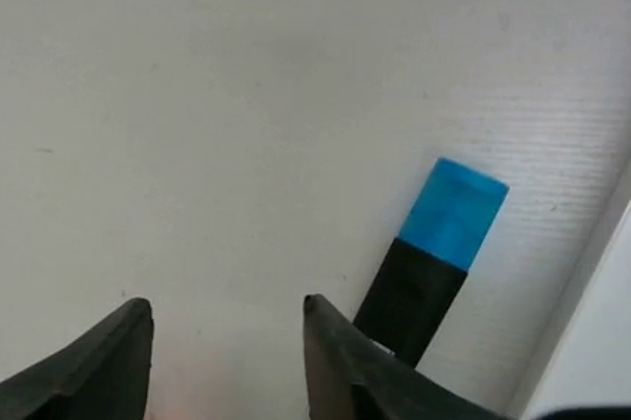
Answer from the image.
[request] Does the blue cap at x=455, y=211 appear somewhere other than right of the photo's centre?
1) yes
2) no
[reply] 2
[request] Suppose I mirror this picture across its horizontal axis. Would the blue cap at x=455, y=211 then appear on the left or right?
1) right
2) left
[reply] 1
